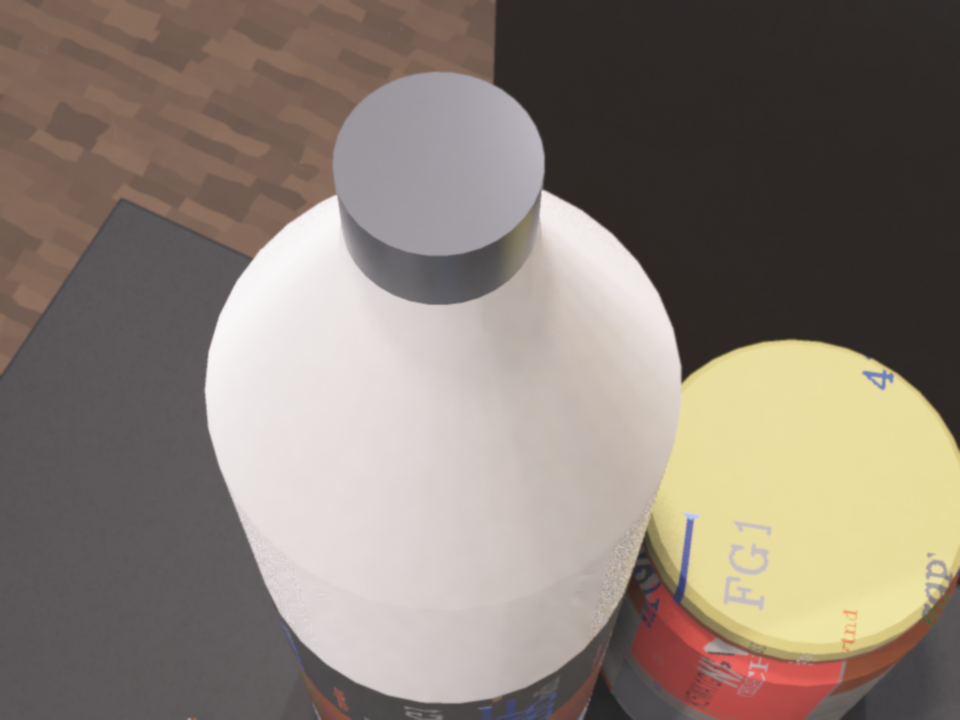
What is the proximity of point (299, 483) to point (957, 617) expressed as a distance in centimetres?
31.2

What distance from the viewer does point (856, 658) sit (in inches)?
15.91

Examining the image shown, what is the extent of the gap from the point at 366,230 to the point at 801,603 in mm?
201

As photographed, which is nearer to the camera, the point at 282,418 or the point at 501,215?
the point at 501,215

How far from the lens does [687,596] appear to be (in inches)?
15.56

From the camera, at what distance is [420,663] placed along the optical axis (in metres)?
0.327

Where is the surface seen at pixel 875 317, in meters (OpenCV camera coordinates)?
(0.260, -0.028, 1.092)

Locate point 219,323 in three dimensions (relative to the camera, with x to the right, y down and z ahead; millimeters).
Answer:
(-49, -7, 310)

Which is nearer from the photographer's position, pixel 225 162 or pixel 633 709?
pixel 633 709

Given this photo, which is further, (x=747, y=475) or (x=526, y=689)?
(x=747, y=475)

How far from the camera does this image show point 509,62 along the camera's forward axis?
103.5cm

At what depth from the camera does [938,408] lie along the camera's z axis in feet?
3.798

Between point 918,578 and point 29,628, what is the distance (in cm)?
28.0

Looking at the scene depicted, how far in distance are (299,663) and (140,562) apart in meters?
0.138

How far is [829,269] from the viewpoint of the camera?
106.8 cm

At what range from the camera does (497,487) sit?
0.273 m

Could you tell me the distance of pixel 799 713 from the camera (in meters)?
0.437
